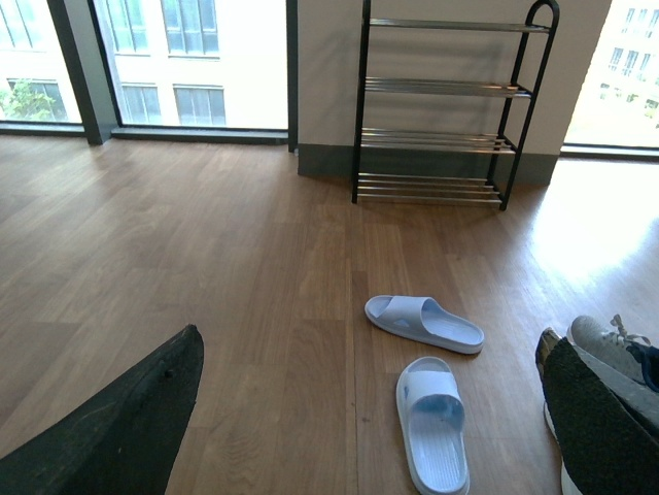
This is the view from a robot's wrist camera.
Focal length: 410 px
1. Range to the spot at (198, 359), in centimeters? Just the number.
9.9
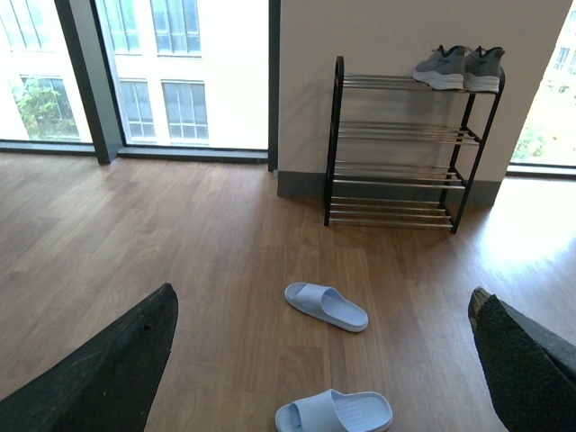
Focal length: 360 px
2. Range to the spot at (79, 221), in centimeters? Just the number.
120.7
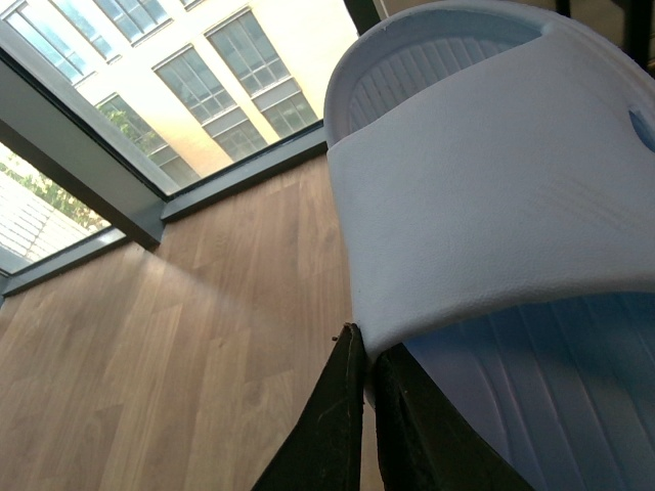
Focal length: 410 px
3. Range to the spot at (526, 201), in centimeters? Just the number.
8.6
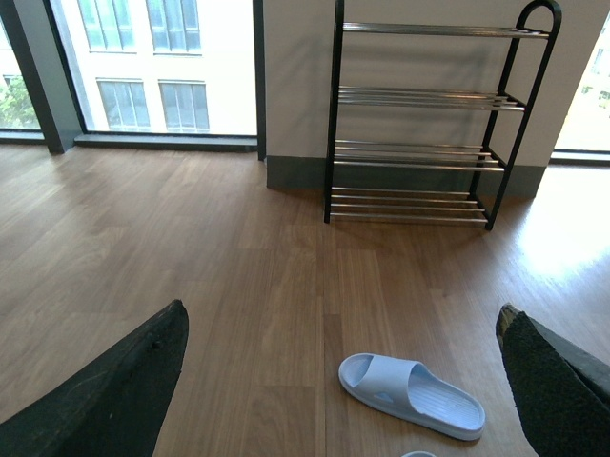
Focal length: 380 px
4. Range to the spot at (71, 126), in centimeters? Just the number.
159.5
